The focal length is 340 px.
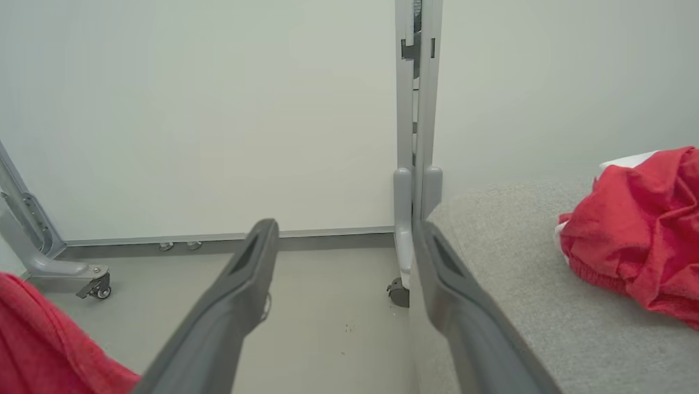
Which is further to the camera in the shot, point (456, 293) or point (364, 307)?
point (364, 307)

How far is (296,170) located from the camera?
0.784 meters

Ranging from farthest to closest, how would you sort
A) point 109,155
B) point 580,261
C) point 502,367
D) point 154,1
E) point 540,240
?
1. point 109,155
2. point 154,1
3. point 540,240
4. point 580,261
5. point 502,367

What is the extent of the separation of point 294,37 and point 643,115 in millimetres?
717

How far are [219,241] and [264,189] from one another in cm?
28.7

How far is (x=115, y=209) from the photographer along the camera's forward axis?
2.779 ft

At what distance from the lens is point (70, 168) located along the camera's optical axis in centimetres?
79.1

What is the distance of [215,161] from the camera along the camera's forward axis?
77.8 cm

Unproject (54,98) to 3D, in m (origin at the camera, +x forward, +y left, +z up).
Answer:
(0.707, 0.657, 0.219)

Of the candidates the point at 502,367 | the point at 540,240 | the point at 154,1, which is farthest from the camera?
the point at 154,1

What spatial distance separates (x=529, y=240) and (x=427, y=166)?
0.438 meters

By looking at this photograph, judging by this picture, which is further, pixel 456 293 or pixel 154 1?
pixel 154 1

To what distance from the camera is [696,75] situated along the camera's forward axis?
660 mm

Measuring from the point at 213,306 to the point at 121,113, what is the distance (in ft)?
2.729

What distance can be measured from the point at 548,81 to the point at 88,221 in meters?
1.144

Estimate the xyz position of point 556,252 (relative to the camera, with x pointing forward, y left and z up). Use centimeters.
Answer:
(31.9, -19.1, -5.1)

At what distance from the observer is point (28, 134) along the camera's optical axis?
0.748 m

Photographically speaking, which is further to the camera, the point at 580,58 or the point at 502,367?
the point at 580,58

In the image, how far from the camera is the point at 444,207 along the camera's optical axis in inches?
18.50

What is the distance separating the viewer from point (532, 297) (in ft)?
0.944

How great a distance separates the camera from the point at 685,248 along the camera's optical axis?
226 mm

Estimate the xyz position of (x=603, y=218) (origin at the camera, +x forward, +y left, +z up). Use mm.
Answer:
(243, -178, -15)

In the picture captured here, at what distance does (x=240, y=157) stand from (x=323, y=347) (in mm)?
448
